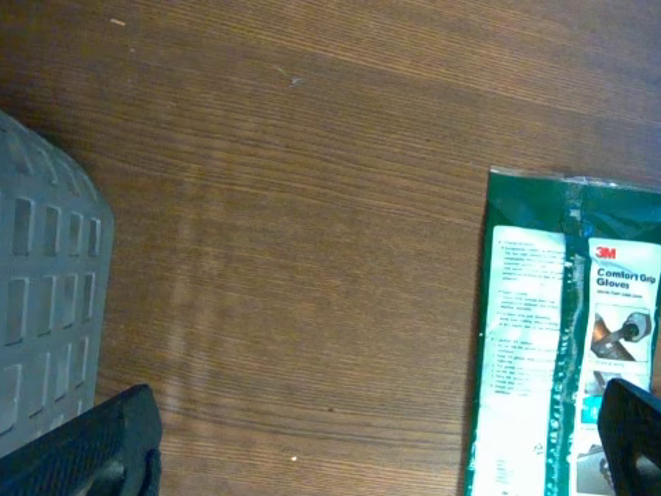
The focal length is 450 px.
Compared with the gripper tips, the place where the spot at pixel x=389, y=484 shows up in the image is lower.
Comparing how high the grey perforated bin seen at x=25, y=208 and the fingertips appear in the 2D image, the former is higher.
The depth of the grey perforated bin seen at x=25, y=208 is 20.0 cm.
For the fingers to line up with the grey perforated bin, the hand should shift 16.1 cm to the left.
